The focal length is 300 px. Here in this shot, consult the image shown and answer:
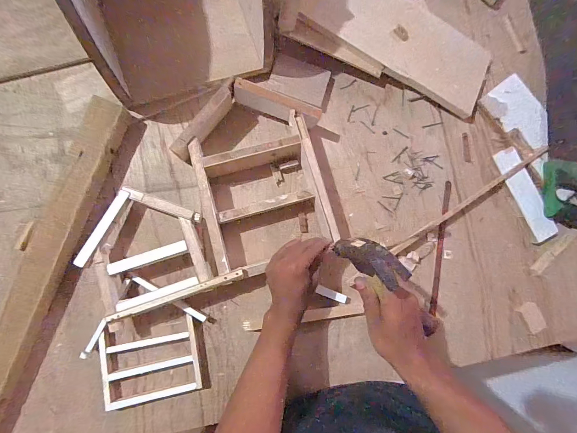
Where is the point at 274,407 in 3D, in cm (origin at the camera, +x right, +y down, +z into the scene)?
(-1.9, 25.9, 40.0)

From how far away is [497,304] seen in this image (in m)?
0.61

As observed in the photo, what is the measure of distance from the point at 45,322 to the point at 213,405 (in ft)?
1.03

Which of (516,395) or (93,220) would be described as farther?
(516,395)

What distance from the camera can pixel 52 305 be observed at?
0.50 meters

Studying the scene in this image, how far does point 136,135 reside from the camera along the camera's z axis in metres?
0.58

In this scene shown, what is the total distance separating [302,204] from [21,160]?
20.82 inches

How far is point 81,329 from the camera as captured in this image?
20.28 inches

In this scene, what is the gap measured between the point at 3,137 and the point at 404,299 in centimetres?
77.0

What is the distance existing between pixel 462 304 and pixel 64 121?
858 millimetres

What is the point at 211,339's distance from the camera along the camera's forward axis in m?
0.54

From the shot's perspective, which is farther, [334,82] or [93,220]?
[334,82]

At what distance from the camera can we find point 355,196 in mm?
612

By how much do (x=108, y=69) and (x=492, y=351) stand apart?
88.2 cm

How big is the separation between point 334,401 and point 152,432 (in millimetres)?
321

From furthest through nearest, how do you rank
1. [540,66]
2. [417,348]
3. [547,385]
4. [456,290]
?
[547,385], [540,66], [456,290], [417,348]

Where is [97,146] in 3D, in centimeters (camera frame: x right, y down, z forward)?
(-33.5, -12.2, 53.2)

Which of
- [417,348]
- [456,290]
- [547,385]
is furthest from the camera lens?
[547,385]

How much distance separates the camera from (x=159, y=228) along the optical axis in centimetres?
56.2

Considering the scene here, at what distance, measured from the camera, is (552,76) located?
189.2cm

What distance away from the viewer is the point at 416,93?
2.133 ft

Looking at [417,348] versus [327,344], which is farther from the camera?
[327,344]

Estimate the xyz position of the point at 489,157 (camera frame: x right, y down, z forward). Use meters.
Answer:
(0.434, -0.126, 0.645)
